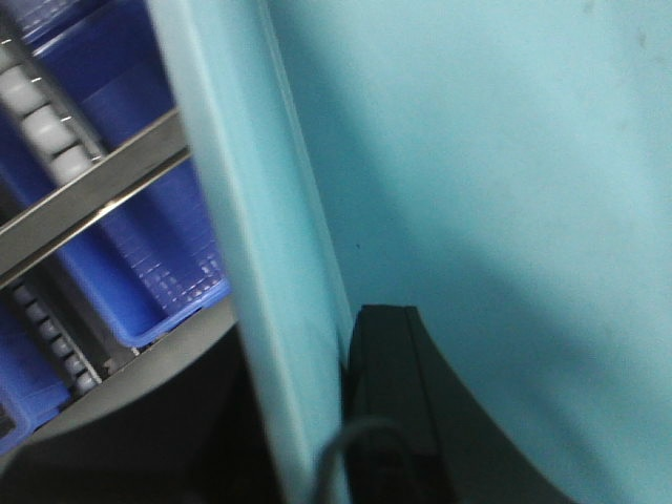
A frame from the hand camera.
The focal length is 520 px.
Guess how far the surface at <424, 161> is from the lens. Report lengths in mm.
154 millimeters
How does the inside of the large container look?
Mostly smooth and plain
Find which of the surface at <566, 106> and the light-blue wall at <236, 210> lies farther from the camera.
the surface at <566, 106>
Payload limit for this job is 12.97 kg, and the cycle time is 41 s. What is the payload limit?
The payload limit is 12.97 kg.
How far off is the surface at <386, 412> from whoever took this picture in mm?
76 millimeters
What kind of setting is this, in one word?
Industrial
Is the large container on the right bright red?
No, the large container on the right is light blue.
